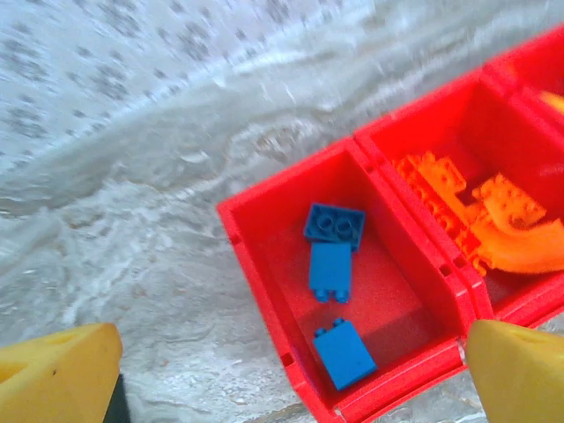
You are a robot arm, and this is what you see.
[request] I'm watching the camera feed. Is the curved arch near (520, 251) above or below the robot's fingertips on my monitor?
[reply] Above.
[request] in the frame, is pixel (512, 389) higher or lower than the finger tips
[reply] Lower.
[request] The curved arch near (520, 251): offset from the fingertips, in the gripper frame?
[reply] 6.9 inches to the right / 2.6 inches down / 6.1 inches forward.
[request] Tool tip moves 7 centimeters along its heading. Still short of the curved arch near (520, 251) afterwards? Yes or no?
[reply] Yes.
